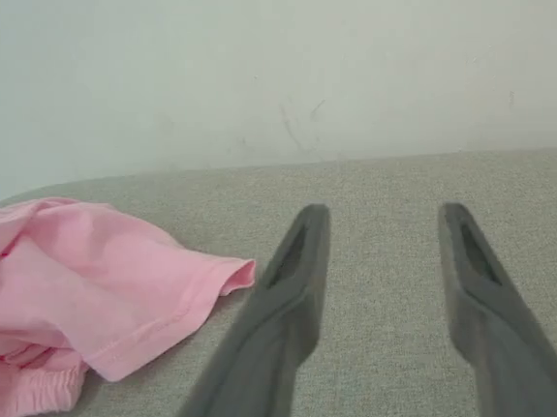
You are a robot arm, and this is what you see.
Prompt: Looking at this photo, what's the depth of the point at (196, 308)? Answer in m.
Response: 0.304 metres

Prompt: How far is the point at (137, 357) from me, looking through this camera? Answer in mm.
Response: 278 millimetres

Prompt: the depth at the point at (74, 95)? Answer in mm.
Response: 609 millimetres

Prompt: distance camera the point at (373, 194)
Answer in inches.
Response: 15.0 inches

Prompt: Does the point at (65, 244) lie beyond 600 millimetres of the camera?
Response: No

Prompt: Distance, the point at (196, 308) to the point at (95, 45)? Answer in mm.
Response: 382 millimetres

